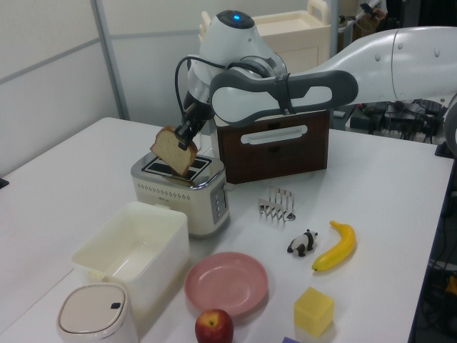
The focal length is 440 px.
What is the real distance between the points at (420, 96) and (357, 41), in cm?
13.2
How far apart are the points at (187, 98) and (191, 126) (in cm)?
6.3
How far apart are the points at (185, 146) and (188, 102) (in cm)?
14.3
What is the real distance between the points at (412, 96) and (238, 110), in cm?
27.6
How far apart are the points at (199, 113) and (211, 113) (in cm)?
2.5
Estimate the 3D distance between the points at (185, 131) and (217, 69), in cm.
18.1
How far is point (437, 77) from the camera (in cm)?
62.4
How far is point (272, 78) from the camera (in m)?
0.72
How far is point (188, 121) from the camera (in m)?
0.95
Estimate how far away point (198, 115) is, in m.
0.93
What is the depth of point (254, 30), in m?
0.79
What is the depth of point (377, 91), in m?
0.68
